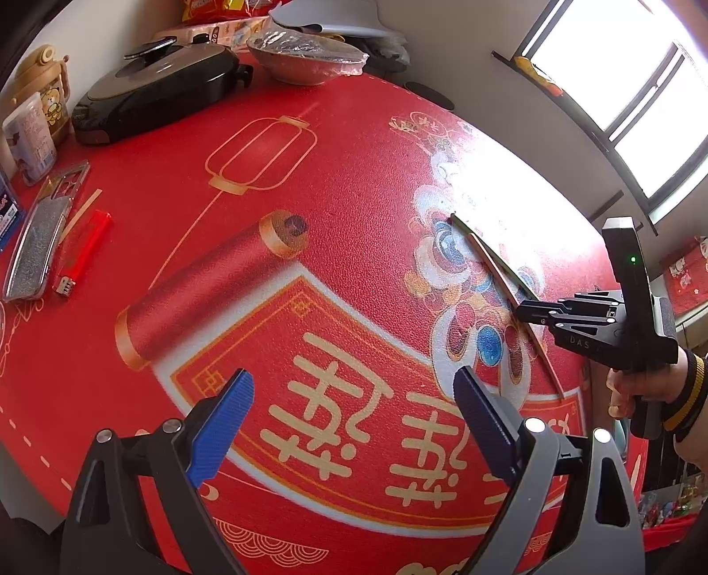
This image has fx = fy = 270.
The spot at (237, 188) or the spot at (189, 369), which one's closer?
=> the spot at (189, 369)
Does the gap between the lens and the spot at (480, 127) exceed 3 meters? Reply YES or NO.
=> NO
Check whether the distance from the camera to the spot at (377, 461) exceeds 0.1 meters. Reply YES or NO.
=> YES
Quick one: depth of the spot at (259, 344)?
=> 0.170 meters
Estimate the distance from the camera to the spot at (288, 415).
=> 0.157 meters
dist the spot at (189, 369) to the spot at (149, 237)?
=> 0.115 meters
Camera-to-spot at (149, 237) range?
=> 0.173 meters
